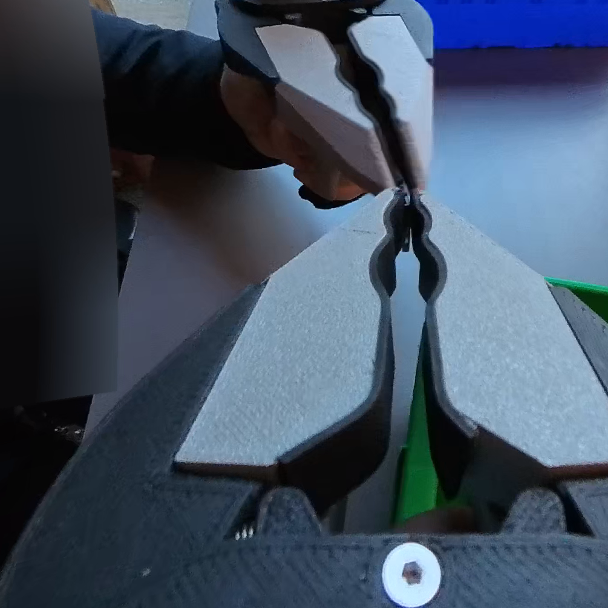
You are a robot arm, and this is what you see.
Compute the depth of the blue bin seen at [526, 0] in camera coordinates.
about 40.3 centimeters

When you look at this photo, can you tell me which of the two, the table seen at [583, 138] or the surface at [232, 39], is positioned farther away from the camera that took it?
the table seen at [583, 138]

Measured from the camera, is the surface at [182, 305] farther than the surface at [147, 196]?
nope

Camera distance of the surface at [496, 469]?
about 6.7 centimeters

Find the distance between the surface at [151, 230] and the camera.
about 37.4 centimeters

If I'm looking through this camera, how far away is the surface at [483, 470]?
about 6.9 centimeters

